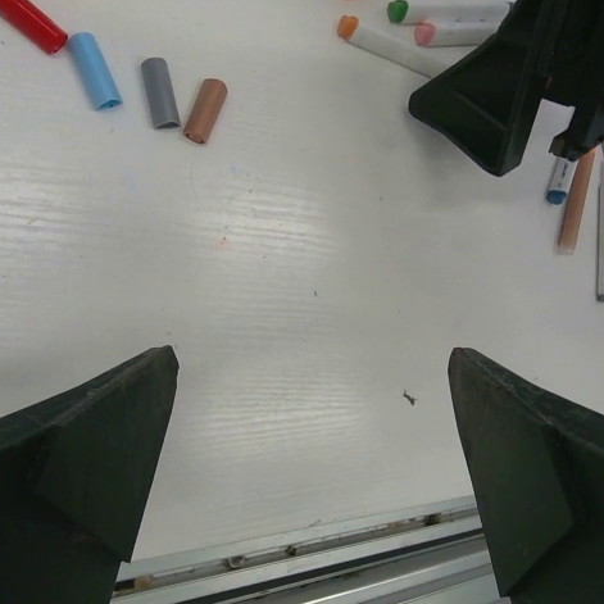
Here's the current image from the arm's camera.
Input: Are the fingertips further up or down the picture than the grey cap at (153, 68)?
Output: Down
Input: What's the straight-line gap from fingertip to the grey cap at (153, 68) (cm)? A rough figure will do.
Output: 17 centimeters
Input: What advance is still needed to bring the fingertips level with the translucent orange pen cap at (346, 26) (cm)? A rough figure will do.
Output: 21 centimeters
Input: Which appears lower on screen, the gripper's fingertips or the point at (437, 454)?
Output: The point at (437, 454)
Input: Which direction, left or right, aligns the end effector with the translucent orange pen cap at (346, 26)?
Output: Right
